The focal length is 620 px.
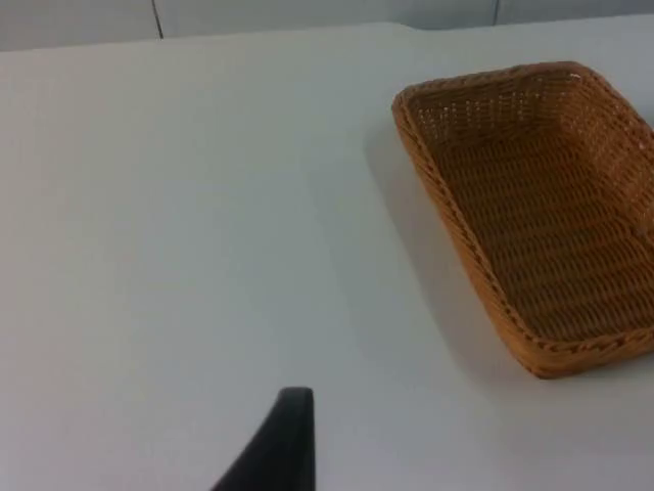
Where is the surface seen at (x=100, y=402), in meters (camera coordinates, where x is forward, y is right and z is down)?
(0.433, -0.158, 0.100)

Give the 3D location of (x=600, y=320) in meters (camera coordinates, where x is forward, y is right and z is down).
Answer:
(0.462, 0.197, 0.046)

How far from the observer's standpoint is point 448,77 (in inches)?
26.52

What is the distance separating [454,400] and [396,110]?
246 millimetres

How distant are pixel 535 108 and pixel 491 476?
561 millimetres

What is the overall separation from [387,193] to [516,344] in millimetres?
202

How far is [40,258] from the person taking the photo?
516 millimetres

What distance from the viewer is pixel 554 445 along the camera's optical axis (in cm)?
41.0

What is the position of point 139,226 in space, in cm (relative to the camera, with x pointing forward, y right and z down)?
(53.8, -16.4, -2.6)

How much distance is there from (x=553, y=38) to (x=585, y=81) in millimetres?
184

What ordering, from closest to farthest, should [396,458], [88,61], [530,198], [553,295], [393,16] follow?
[396,458] → [553,295] → [530,198] → [88,61] → [393,16]

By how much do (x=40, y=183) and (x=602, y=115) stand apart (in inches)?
19.81

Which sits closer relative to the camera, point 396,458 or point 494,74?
point 396,458

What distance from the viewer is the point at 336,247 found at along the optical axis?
0.521 meters

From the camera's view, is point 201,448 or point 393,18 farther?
point 393,18

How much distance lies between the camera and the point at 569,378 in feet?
1.444

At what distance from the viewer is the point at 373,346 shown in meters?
0.459

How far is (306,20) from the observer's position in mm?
741

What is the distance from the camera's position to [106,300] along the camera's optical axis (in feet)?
1.602

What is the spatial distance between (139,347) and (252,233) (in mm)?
133

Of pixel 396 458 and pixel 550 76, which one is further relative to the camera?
pixel 550 76

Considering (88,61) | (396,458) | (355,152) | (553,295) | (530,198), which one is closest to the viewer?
(396,458)

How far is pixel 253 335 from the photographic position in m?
0.466
